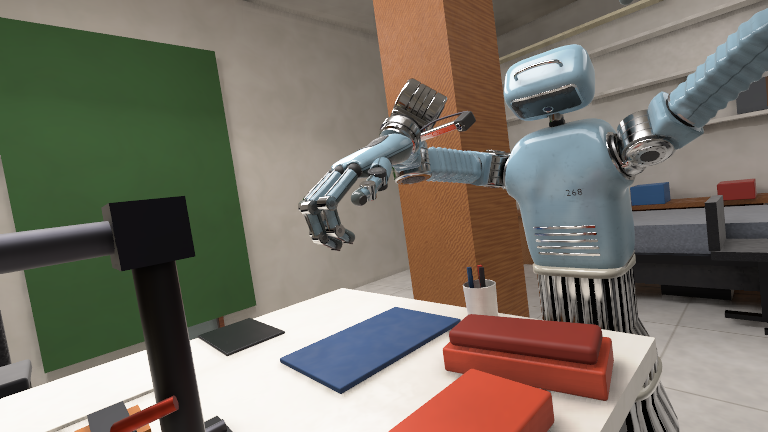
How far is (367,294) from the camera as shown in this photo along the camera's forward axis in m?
1.275

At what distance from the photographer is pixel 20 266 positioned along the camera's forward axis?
0.336m

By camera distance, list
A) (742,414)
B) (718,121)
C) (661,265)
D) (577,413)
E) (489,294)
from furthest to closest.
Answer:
(718,121) → (661,265) → (742,414) → (489,294) → (577,413)

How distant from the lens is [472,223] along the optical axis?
210.4 centimetres

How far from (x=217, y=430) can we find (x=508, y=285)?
209.3cm

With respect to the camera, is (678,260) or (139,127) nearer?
(678,260)

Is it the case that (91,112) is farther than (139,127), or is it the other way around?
(139,127)

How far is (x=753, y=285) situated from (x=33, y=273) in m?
4.642

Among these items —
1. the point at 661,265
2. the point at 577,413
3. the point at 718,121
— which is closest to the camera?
the point at 577,413

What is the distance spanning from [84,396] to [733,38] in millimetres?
1399

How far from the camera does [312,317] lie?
1104 mm

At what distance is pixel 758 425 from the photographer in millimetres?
1404

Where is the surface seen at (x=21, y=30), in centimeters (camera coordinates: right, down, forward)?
(-247.2, -126.5, 247.8)

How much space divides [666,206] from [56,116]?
4.984 m

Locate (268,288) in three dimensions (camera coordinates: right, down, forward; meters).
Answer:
(-1.166, 0.732, 3.668)

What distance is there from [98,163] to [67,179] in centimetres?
22.0

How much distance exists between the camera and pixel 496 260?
7.419 feet

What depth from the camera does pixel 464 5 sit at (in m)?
2.164

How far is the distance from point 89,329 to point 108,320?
0.119 metres

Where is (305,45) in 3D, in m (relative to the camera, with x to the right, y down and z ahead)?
(-0.888, -1.929, 4.110)

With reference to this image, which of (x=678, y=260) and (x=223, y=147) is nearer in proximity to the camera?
(x=678, y=260)

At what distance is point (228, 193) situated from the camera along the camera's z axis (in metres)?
3.360

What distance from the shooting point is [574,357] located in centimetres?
54.8
